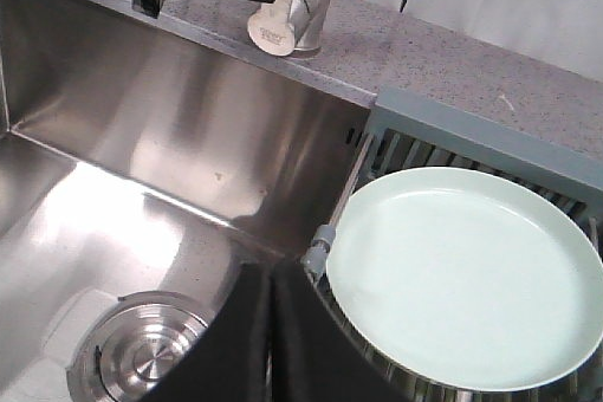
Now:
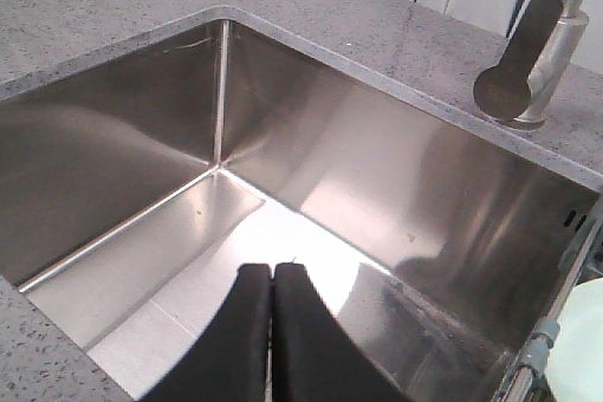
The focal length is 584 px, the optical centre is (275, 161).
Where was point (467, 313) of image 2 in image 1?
[277, 238]
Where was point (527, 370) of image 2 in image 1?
[310, 276]
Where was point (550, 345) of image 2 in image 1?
[327, 249]
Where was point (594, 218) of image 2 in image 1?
[367, 132]
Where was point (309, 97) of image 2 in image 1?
[94, 44]
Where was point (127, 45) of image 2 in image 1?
out of view
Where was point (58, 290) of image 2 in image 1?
out of view
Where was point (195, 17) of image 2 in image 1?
out of view
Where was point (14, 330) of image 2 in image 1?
out of view
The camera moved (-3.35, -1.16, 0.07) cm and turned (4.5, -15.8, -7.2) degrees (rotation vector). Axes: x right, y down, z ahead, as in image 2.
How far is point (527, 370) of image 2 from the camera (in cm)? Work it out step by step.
Match in image 1: (310, 276)
Lens distortion: small
Corrected for the turn = (310, 276) rotated by (-4.5, 15.8, 7.2) degrees = (461, 347)
Shift in x = 461 - 527 = -66 px
Pixels from centre = 461 - 275 = 186 px
Depth = (focal length * move right - pixels from centre * move ahead) / shift = (584 * (-3.35) - 186 * 0.07) / (-66) = (-1956.4 - 13.02) / (-66) = -1969.42 / (-66) = 29.8 cm
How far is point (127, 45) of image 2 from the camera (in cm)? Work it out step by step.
Match in image 1: out of view, so can't triangulate
Estimated depth: about 51.4 cm
